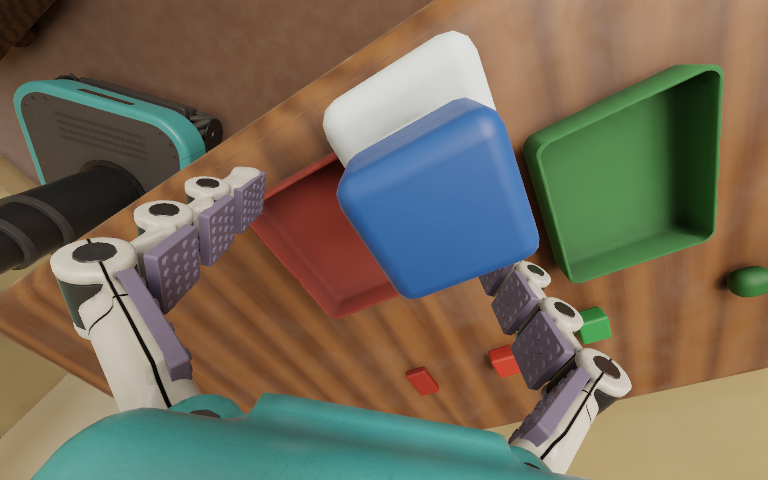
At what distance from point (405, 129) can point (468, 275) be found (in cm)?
3.5

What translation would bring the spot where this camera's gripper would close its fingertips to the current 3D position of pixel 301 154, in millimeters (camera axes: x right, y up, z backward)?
(-65, 61, -86)

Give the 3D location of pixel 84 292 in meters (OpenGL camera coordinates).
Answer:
(-0.069, -0.012, -0.067)

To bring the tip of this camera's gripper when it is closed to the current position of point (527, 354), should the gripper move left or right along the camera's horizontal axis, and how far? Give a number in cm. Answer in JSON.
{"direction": "right", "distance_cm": 5.5}

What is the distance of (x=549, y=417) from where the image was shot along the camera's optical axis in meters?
0.069

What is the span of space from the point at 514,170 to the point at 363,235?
0.103 ft

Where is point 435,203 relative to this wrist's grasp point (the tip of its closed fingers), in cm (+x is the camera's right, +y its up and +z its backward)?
(1.2, -0.2, 9.5)

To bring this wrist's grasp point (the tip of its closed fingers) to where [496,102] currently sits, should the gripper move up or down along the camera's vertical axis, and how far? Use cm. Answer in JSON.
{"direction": "up", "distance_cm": 9.2}

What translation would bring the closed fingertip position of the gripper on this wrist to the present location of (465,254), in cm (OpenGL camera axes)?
(2.0, -1.2, 8.9)

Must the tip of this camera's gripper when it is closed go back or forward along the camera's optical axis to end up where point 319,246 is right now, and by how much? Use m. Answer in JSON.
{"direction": "forward", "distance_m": 0.129}

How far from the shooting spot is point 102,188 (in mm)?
822

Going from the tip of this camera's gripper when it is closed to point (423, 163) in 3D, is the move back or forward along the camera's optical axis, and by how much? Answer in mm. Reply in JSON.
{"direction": "back", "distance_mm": 98}

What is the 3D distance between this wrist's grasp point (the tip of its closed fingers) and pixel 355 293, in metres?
0.172

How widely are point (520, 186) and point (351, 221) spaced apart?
33 millimetres

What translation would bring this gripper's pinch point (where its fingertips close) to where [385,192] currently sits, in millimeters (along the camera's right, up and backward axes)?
(3, 0, 96)

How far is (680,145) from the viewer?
0.716ft

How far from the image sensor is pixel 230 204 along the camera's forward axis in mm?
108

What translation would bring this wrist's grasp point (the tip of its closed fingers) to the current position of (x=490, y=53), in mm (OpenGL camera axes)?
(75, 118, -46)

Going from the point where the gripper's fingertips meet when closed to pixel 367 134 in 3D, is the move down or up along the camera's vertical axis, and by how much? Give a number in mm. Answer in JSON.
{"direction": "up", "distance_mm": 28}

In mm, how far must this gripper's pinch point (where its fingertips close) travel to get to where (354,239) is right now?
126
